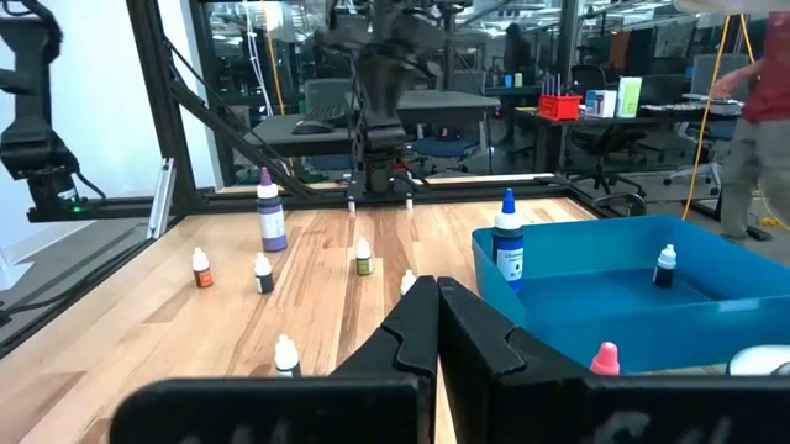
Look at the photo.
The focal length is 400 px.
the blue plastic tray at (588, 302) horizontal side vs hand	Right
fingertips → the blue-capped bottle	13 in
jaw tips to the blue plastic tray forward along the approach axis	11 in
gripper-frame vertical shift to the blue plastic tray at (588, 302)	7 in down
